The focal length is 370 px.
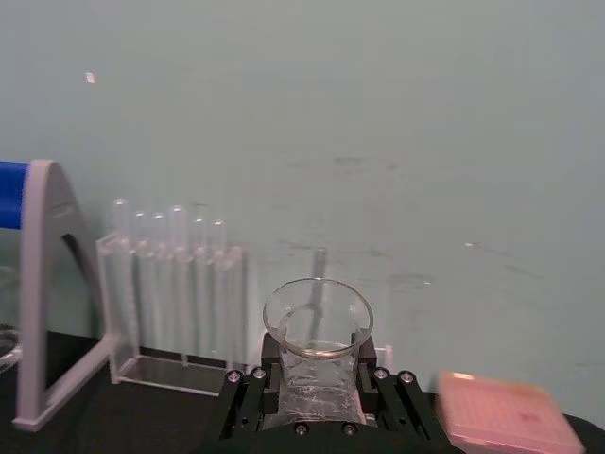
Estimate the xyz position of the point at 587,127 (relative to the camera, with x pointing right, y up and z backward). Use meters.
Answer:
(0.278, 0.097, -0.357)

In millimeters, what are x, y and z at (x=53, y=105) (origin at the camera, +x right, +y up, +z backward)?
(-301, 149, -449)

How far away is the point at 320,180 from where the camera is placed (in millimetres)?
418

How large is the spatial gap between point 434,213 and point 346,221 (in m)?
0.10

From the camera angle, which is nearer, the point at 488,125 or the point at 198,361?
the point at 488,125

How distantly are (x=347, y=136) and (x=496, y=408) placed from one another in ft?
1.07

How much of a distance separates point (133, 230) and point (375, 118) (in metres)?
0.29

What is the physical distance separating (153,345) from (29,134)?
32.1 cm

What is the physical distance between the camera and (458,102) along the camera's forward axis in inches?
14.54

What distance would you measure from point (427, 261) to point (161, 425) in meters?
0.35

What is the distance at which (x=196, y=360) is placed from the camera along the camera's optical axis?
0.51 metres

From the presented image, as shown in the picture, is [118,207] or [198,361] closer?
[118,207]

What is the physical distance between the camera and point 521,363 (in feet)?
1.46

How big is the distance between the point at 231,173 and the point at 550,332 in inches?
16.27

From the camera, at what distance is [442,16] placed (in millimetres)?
349

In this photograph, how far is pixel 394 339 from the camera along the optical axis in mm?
463

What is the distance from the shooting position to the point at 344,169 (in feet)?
1.34

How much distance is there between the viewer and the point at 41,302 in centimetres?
38.1

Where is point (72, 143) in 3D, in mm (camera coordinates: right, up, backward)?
(-285, 105, -460)

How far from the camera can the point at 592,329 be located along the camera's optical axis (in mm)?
417
